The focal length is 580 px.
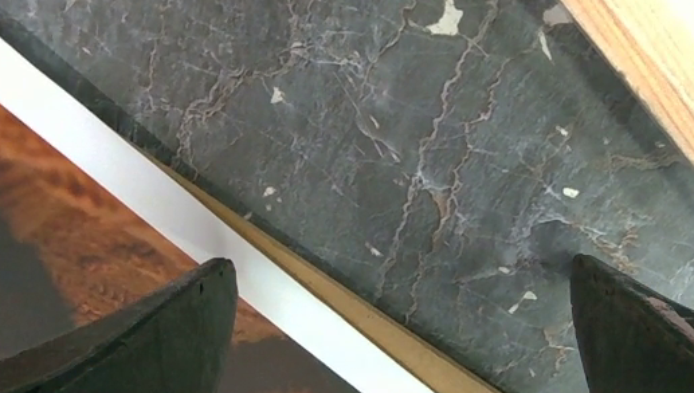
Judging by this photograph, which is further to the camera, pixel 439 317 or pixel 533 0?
pixel 439 317

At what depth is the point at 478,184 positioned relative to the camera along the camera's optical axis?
0.472 feet

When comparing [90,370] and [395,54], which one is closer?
[90,370]

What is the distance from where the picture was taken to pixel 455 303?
0.519 feet

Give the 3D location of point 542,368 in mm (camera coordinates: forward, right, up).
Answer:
(159, 56, -49)

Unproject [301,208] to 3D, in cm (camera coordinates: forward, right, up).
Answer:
(15.8, -1.2, -0.3)

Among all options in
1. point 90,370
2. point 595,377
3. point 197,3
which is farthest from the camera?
point 197,3

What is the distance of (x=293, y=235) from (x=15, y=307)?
0.309ft

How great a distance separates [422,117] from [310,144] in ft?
0.10

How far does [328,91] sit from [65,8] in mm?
70

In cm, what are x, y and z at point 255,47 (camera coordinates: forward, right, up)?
(14.5, -2.2, 3.6)

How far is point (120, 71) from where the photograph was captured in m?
0.16

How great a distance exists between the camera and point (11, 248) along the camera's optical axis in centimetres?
18.0

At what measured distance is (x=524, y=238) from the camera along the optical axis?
146 mm

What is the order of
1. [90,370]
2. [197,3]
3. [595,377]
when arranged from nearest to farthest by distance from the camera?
[90,370], [595,377], [197,3]

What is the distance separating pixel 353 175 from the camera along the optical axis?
0.15 metres

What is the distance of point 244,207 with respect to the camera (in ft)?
0.53

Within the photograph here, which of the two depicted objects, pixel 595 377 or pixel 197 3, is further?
pixel 197 3

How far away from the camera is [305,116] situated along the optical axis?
0.486 ft

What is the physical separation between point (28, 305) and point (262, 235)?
3.23 inches

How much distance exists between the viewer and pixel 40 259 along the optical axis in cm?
17.9

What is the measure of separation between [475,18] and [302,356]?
0.345ft

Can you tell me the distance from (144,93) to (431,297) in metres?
0.09
